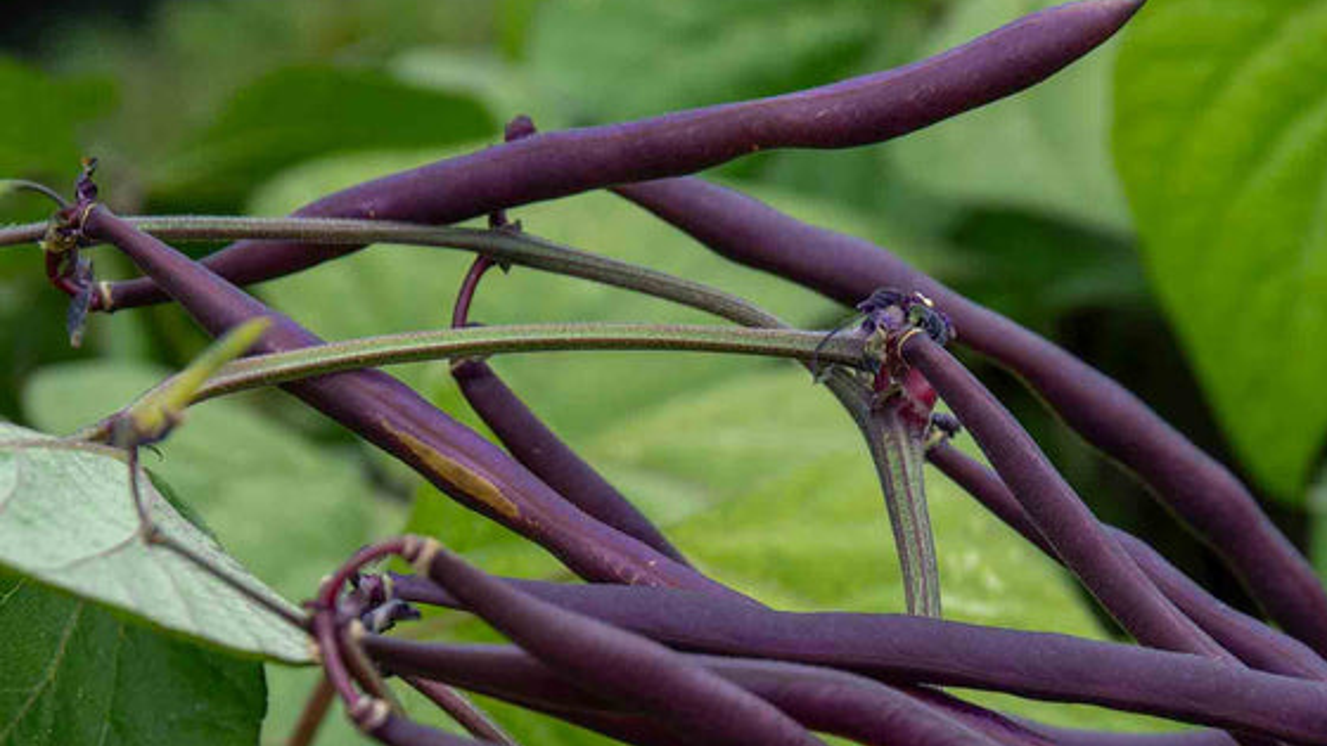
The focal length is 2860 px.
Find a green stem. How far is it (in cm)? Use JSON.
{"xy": [529, 342], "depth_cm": 35.4}
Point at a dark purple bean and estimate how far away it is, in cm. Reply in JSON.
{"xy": [1074, 673], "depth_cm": 34.7}
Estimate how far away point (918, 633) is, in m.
0.347
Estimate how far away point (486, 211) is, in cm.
38.6
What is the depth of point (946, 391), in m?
0.358
